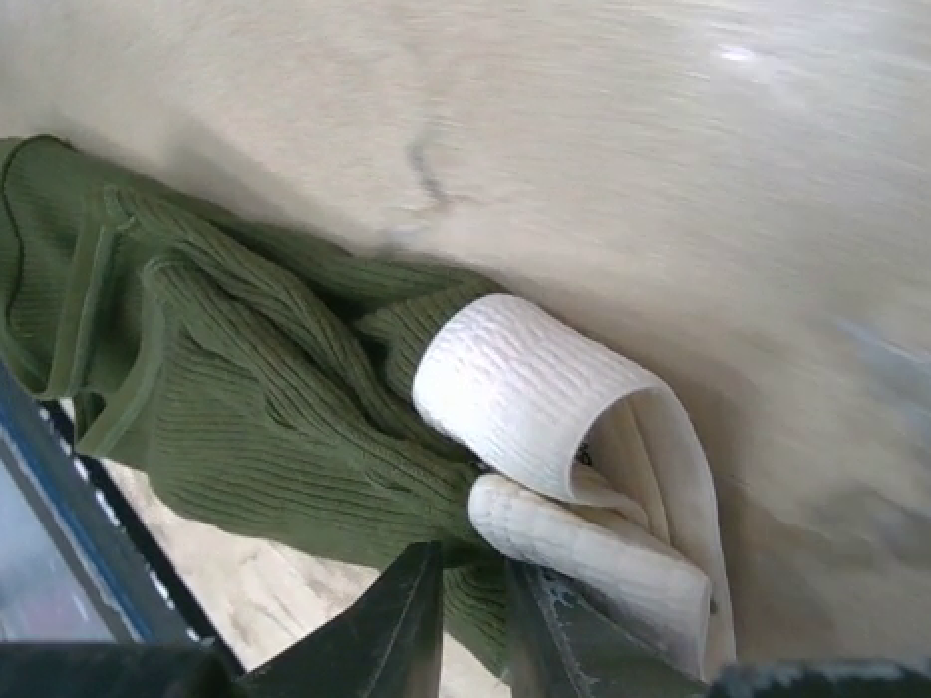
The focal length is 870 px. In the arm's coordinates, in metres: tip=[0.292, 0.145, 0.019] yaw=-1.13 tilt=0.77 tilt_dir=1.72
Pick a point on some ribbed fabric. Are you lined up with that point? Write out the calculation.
Ribbed fabric: at (226, 340)
Where the gripper would land if lowered vertically: (472, 555)
Offset right in the picture ≈ -0.063 m
Offset up in the picture ≈ 0.019 m
Picture right, in the arm's axes = (cos(yaw), sin(yaw)) = (cos(-1.13), sin(-1.13)) = (0.427, -0.904)
Picture up, in the arm's axes = (-sin(yaw), cos(yaw)) = (0.904, 0.427)
Move = offset right * picture right + offset up * picture up = -0.063 * (0.427, -0.904) + 0.019 * (0.904, 0.427) = (-0.010, 0.065) m
Goal = tip + move = (0.292, 0.145) + (-0.010, 0.065) = (0.282, 0.210) m
Distance to move = sqrt((-0.010)^2 + 0.065^2) = 0.066 m
Lined up (within 0.02 m)? 0.066 >= 0.02, so no
